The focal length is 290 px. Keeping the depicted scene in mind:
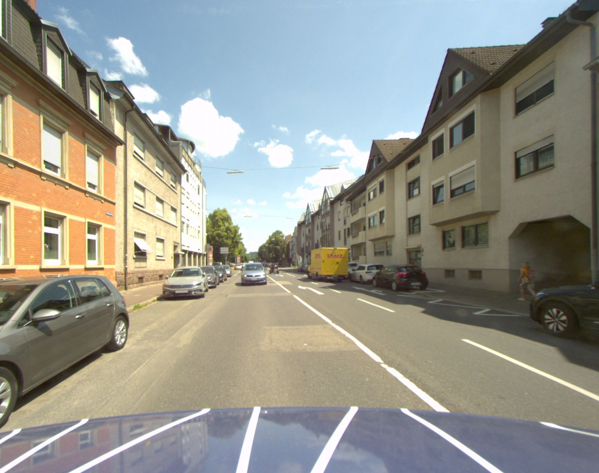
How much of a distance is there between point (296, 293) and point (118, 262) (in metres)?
9.61

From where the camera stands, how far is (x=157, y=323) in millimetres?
7489

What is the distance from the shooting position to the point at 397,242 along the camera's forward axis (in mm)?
25522

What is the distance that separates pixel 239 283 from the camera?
22.0m

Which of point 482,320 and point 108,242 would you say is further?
point 108,242

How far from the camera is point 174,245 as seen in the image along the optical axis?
927 inches

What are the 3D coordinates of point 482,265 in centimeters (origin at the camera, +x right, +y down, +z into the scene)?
(898, 157, 1587)

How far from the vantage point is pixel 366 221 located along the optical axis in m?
35.1

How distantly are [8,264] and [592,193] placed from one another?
18.6 m

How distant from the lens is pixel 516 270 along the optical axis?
14280 mm

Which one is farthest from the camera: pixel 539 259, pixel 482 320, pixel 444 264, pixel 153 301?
pixel 444 264

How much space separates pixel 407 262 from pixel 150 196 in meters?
19.7

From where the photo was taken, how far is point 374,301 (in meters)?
14.1

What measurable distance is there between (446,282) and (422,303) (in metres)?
5.73

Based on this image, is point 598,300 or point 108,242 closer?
point 598,300

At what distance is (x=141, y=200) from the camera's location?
1720 cm

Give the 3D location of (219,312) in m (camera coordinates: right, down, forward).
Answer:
(-2.71, 2.54, 9.13)

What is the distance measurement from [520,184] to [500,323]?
24.2 feet

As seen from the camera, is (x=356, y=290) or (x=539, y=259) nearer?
(x=539, y=259)

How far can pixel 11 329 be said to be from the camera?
101 inches

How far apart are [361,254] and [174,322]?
3245cm

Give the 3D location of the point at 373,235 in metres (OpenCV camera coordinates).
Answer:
(6.91, 0.01, 29.36)

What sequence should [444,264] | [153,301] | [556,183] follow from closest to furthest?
[153,301]
[556,183]
[444,264]
